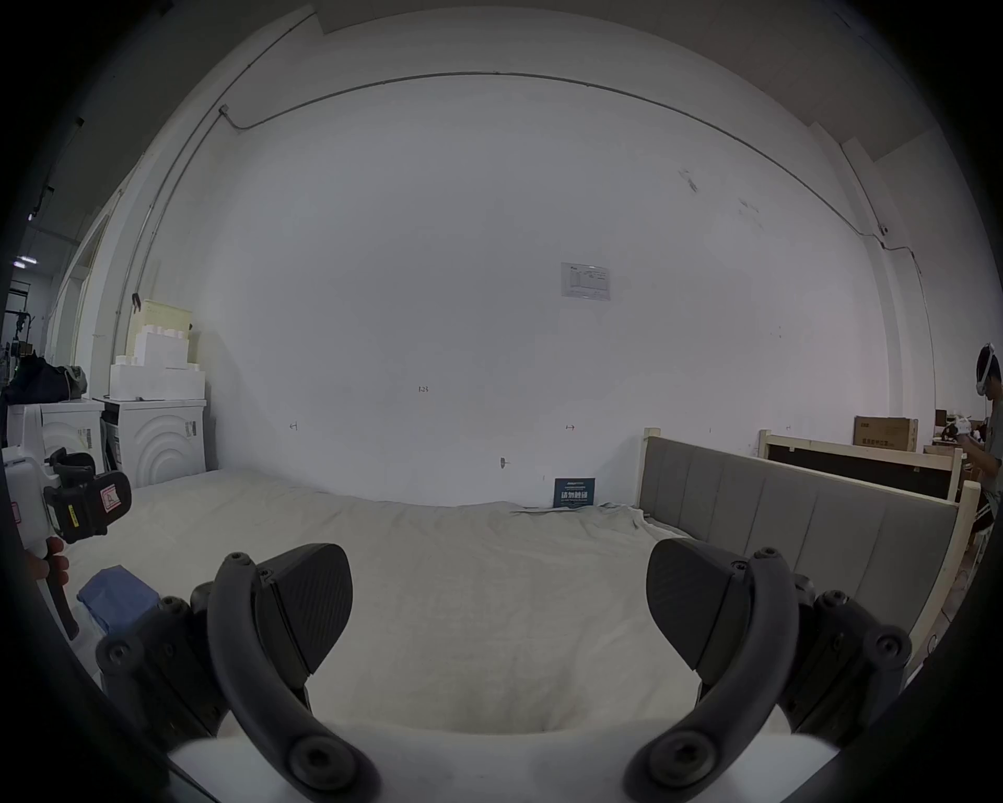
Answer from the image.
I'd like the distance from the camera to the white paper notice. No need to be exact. 1.20m, roughly.
